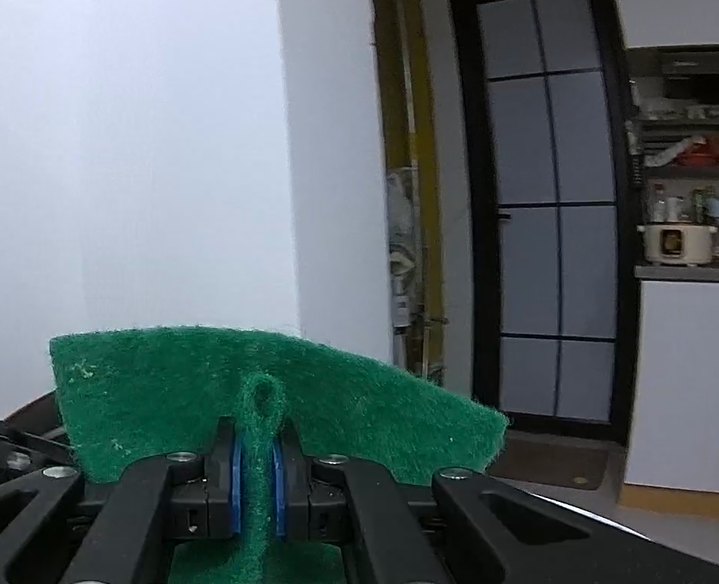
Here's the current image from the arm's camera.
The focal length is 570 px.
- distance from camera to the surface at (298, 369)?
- Roughly 139 millimetres.
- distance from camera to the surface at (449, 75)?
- Roughly 2205 millimetres.
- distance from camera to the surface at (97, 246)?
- Roughly 833 millimetres.
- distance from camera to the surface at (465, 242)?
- Roughly 2271 millimetres.
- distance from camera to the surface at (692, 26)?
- Roughly 1368 millimetres.
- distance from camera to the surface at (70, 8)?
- Roughly 786 millimetres.
